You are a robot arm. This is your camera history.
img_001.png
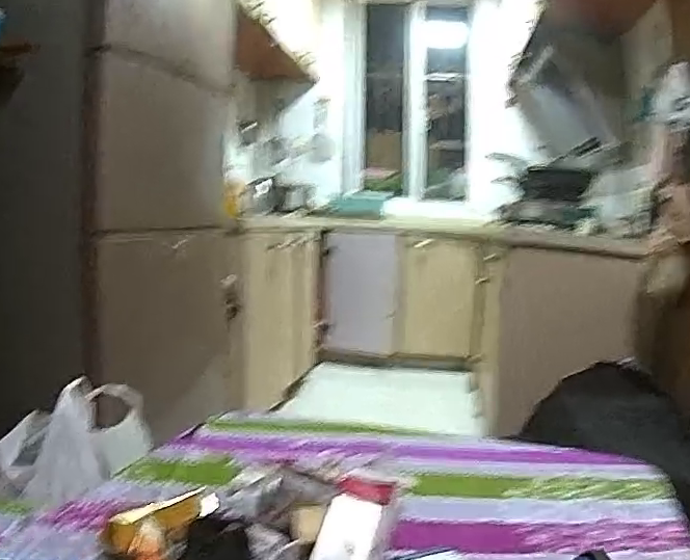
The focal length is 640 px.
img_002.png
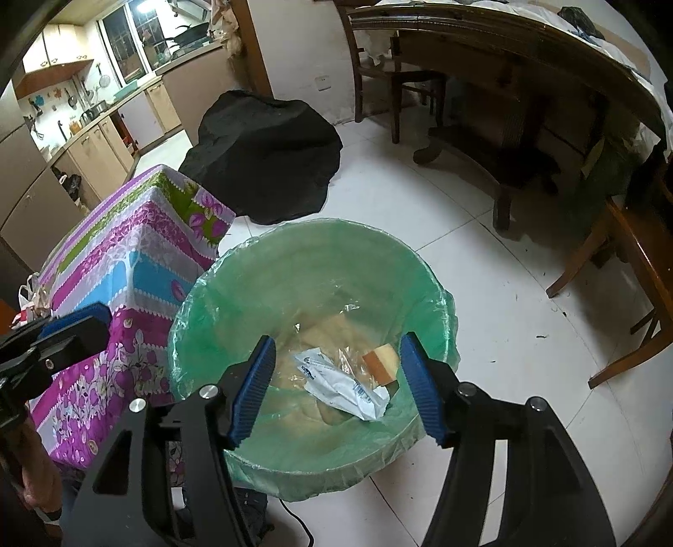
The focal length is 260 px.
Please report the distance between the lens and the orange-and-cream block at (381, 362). around 0.31m
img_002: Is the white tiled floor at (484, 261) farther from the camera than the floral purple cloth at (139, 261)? yes
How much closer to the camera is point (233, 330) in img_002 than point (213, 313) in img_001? 1.30m
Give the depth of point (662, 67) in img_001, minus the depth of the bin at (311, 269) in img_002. 1.62m
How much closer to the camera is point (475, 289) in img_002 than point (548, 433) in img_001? 0.85m
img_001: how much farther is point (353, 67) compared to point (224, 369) around 2.21m
